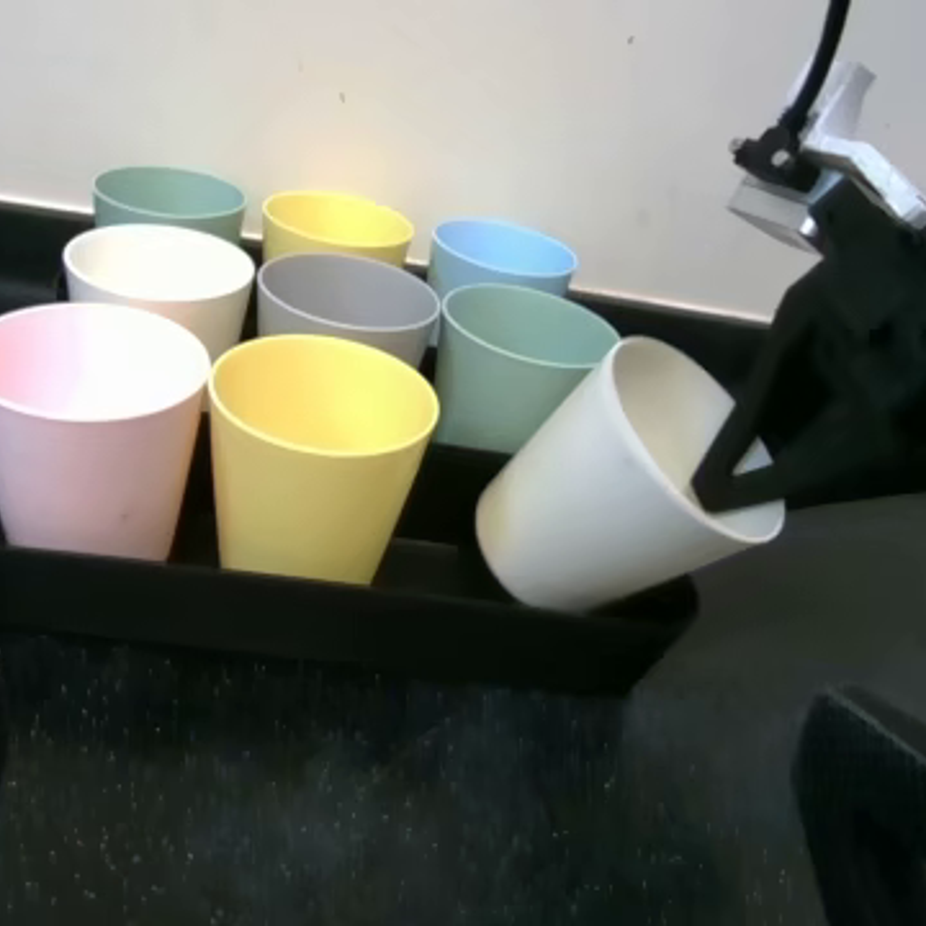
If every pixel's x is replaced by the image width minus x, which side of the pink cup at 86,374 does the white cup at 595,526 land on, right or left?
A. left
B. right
A. left
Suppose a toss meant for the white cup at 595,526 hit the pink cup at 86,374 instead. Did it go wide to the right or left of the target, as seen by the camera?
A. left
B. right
A. left
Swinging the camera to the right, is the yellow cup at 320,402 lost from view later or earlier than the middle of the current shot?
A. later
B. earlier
B. earlier
